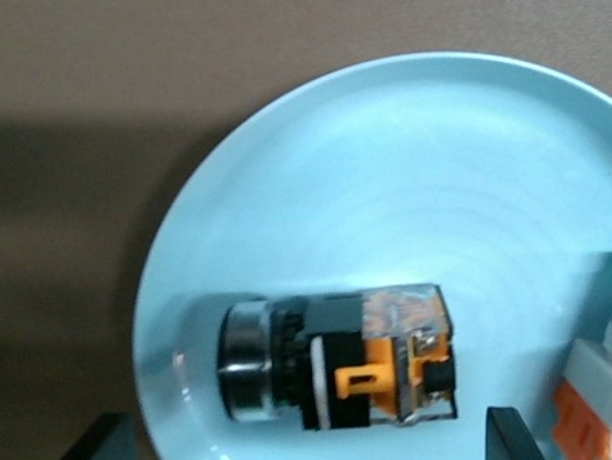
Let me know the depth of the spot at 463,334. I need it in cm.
19.6

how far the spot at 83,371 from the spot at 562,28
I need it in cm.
19.1

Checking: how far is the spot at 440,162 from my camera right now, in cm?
18.2

